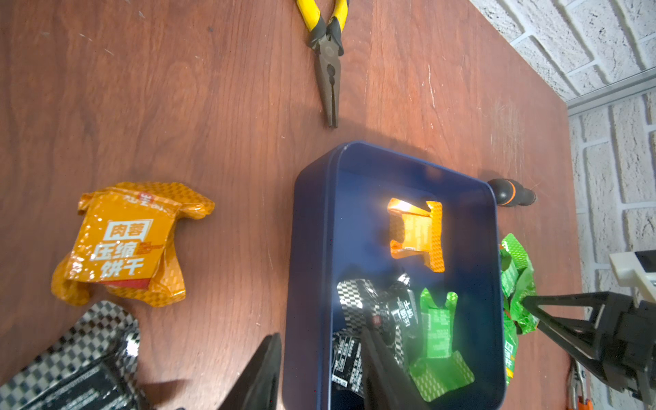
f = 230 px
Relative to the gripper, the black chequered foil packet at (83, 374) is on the left.
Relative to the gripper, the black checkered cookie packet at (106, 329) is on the left.
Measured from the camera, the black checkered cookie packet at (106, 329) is five inches away.
